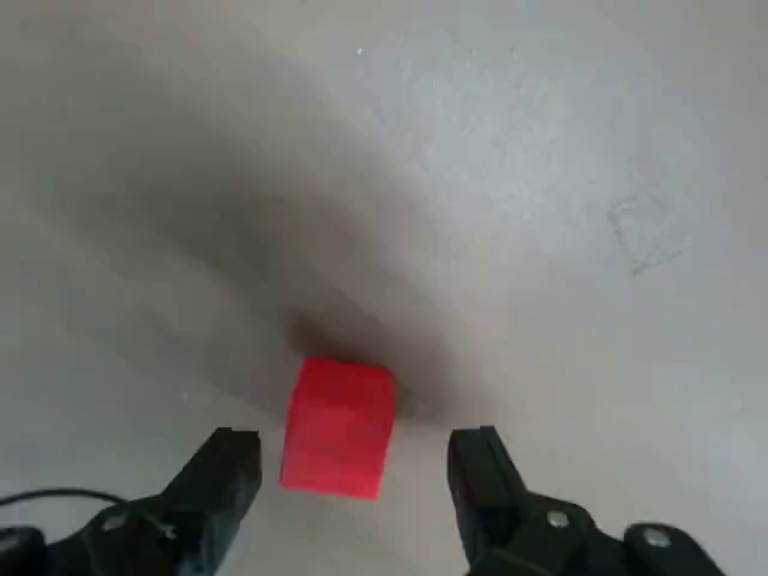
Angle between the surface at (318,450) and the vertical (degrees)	89°
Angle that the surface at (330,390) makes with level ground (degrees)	83°
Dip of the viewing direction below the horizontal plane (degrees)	75°
